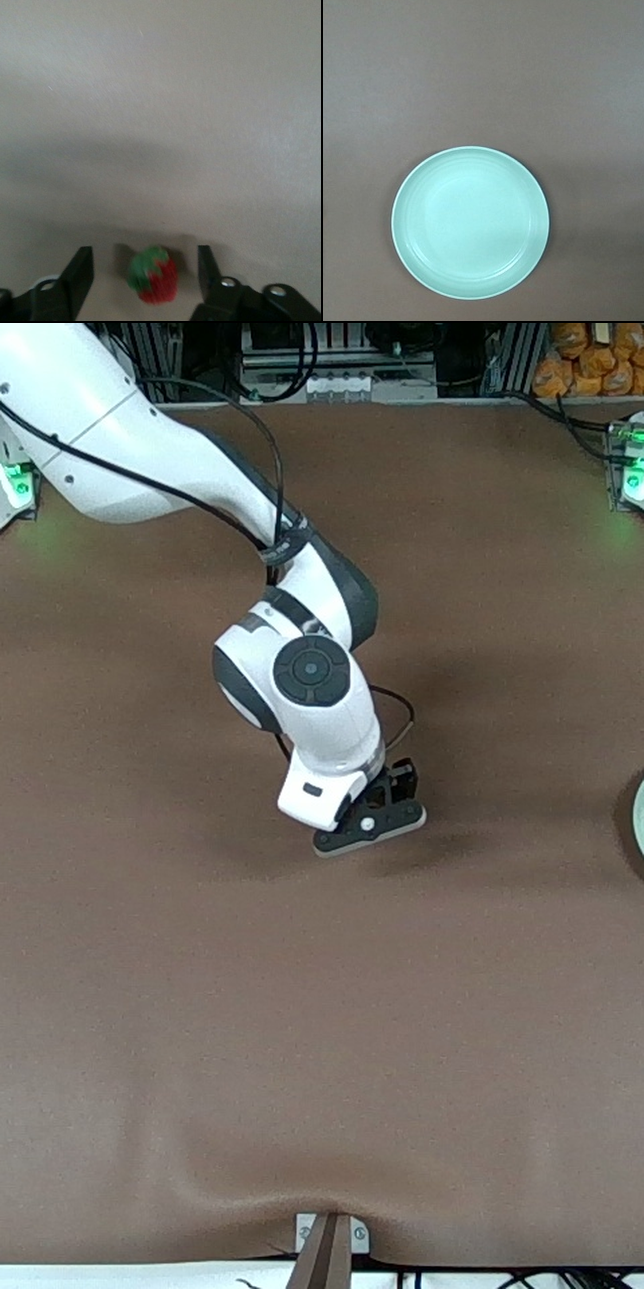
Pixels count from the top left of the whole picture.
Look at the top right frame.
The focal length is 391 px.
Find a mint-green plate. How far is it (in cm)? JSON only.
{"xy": [469, 223], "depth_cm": 51.5}
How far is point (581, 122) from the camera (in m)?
0.489
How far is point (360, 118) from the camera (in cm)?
49.2
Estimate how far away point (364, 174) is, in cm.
50.8
